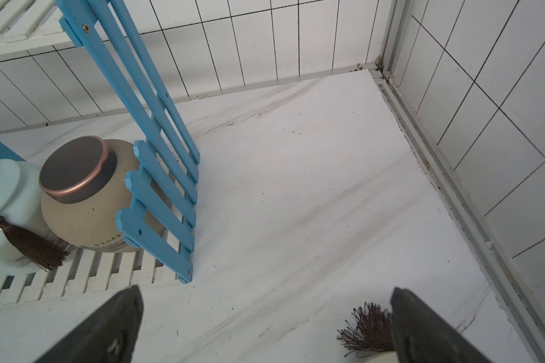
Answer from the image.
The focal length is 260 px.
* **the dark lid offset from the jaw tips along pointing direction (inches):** 6.7
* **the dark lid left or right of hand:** left
